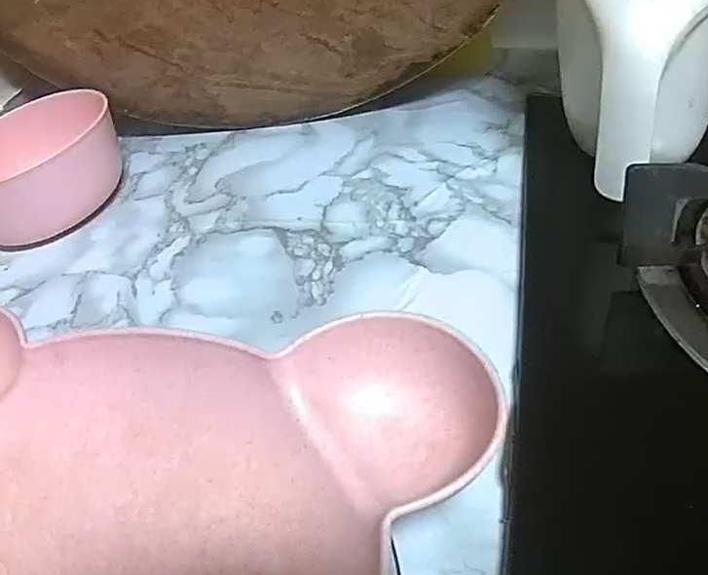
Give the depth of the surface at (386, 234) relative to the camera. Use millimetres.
Roughly 376mm.
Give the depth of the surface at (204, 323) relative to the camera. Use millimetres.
Roughly 342mm.
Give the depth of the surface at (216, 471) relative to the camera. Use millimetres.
Roughly 230mm.
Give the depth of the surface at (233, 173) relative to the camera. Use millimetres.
Roughly 447mm.
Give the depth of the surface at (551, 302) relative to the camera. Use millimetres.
Roughly 317mm.
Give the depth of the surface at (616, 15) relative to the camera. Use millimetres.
Roughly 298mm.
